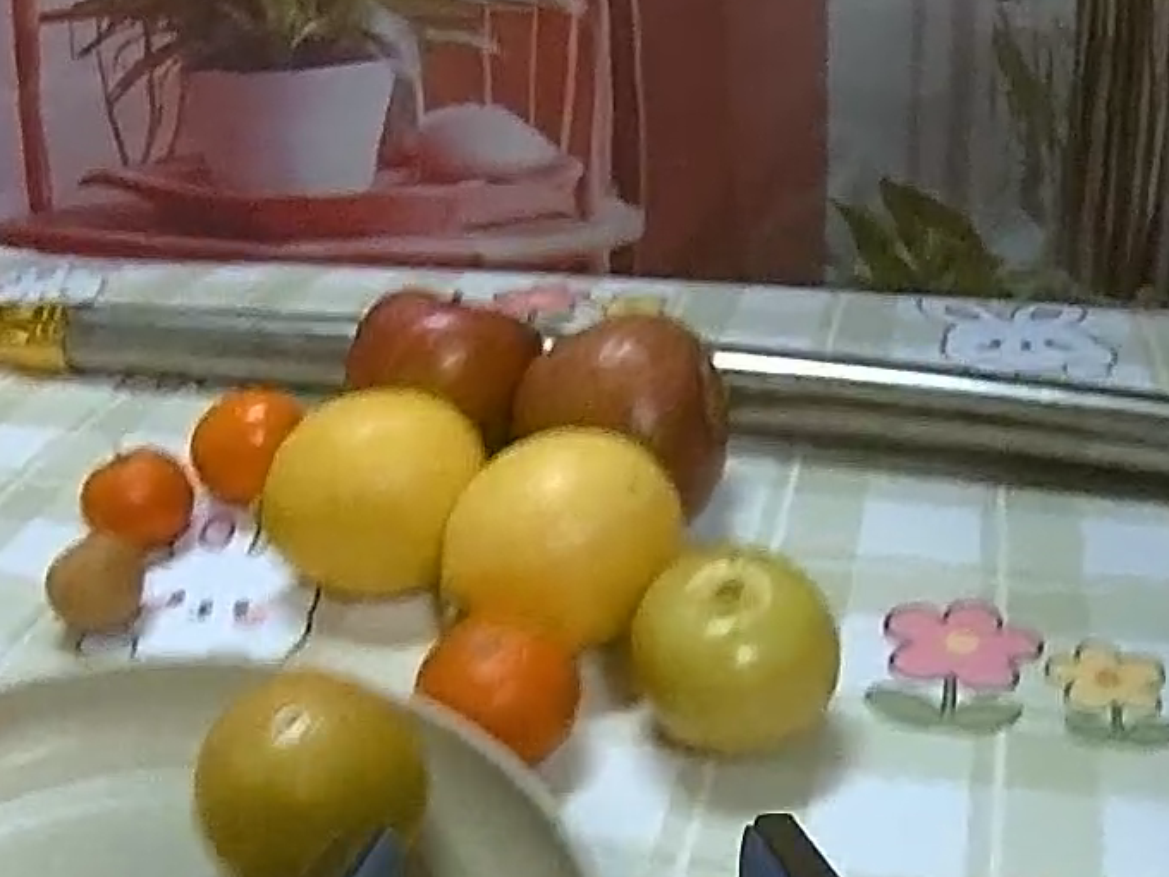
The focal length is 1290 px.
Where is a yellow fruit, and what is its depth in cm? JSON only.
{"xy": [367, 478], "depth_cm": 33.4}
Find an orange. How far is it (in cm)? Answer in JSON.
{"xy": [509, 680], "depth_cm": 28.3}
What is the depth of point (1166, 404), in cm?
37.2
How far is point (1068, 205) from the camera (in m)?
0.694
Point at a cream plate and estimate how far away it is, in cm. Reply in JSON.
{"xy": [31, 812], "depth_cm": 27.5}
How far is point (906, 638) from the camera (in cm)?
32.8
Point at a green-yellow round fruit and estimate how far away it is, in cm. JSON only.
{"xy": [308, 766], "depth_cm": 23.5}
